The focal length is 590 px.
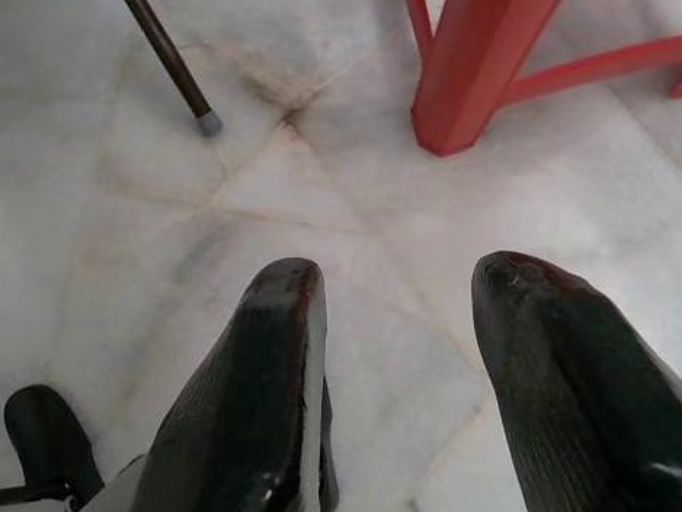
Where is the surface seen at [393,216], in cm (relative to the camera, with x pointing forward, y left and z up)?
(67.8, -6.0, 4.5)

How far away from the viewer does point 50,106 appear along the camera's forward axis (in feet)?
2.382

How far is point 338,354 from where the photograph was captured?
2.155 feet

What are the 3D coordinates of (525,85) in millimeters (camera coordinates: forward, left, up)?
(562, -177, 163)

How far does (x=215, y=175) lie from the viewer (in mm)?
694

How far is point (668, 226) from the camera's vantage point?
2.197 feet

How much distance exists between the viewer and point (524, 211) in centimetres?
67.4

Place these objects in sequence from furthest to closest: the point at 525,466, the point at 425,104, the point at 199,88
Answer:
the point at 199,88, the point at 425,104, the point at 525,466

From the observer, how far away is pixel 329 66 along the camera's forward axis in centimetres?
70.8

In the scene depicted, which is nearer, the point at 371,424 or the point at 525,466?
the point at 525,466

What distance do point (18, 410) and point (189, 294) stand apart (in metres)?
0.217

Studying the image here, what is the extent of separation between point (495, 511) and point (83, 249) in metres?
0.543

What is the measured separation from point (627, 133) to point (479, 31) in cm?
31.4

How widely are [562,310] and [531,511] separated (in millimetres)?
29

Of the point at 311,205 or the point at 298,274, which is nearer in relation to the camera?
the point at 298,274

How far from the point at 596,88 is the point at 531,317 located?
2.322 ft

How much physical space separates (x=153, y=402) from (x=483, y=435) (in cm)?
36.3

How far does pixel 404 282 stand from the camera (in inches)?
26.20

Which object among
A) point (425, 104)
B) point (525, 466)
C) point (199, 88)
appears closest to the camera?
point (525, 466)

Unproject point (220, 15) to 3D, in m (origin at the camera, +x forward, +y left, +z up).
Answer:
(0.725, 0.150, 0.300)

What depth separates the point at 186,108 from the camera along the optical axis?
2.321ft

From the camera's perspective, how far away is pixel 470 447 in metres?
0.635
